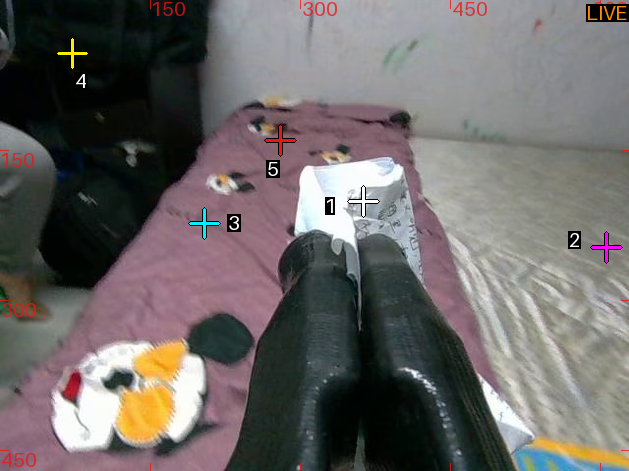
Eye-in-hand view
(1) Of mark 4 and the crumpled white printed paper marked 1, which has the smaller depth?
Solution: I'd say the crumpled white printed paper marked 1.
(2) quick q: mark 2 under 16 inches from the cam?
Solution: no
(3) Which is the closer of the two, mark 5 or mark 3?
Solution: The nearer one is mark 3.
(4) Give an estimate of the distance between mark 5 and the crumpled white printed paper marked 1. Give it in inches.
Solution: Best guess: 43.5 inches.
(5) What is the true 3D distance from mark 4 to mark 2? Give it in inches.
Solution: About 52.2 inches, straight-line.
